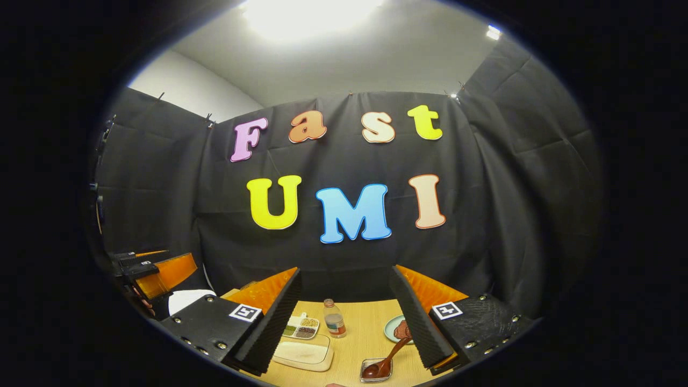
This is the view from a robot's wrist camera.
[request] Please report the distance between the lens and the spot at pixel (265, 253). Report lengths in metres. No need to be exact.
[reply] 0.81 metres
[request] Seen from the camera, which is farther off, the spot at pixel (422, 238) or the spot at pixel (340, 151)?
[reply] the spot at pixel (340, 151)
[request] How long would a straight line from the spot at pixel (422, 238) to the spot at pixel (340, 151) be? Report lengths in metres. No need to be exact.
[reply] 0.66 metres
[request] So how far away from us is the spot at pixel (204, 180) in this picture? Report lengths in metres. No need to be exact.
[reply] 0.83 metres
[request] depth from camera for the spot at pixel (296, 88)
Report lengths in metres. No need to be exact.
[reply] 1.91 metres
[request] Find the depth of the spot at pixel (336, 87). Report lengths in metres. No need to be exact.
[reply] 1.94 metres
